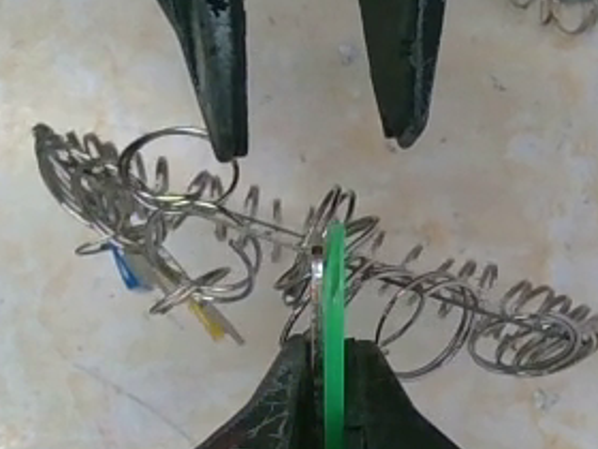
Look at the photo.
Measure the straight-line distance from pixel 240,229 to pixel 421,88. Answer in mm.
Roughly 202 millimetres.
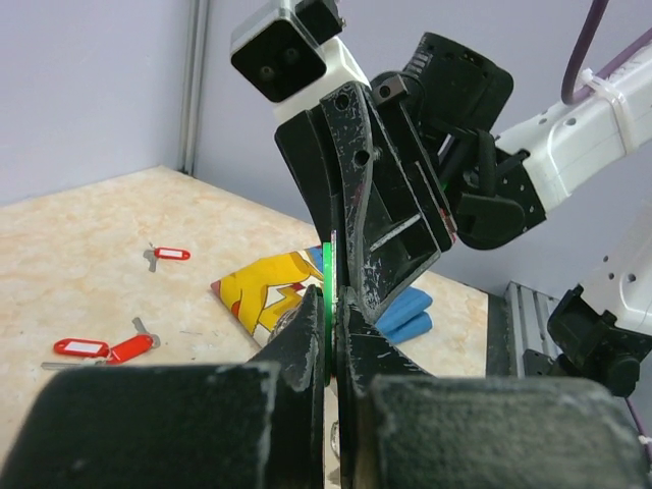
Measure the straight-line distance from pixel 23,470 to pixel 414,141. Answer in mm.
Roughly 204 millimetres.
